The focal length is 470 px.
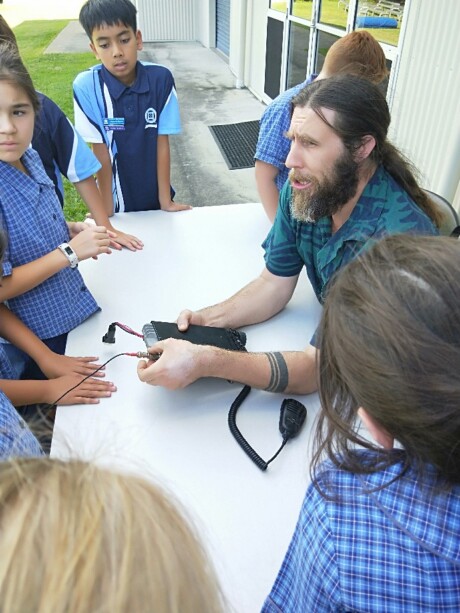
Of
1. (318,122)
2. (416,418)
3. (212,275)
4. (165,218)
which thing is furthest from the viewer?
(165,218)

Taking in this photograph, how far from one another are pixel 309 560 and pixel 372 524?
112 mm

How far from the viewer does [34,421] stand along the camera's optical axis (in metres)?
1.25

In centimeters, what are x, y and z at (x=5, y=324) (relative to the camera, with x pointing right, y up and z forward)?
(-65, -5, 137)

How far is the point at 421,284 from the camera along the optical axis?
0.64 m

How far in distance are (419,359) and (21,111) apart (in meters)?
1.38

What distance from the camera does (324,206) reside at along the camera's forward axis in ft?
4.71

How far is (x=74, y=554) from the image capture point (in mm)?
397

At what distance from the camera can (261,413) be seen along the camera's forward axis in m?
1.20

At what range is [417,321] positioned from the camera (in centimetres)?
61

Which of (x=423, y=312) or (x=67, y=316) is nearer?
(x=423, y=312)

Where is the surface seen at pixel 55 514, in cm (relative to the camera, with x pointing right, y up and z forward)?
(-16, -19, 42)

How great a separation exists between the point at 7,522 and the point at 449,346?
0.52m

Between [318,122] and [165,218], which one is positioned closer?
[318,122]

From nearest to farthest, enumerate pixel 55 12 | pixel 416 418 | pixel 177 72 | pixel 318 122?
1. pixel 416 418
2. pixel 318 122
3. pixel 177 72
4. pixel 55 12

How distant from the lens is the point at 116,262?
5.98 feet

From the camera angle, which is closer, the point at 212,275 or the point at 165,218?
the point at 212,275

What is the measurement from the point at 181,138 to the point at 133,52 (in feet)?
12.3

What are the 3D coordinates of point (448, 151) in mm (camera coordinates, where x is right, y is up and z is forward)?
(1214, 861, 2631)

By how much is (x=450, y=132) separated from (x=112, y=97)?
1.82 metres

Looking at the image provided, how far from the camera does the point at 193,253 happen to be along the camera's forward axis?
6.13ft

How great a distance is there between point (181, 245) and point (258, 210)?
0.51 m

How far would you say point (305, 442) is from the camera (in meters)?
1.13
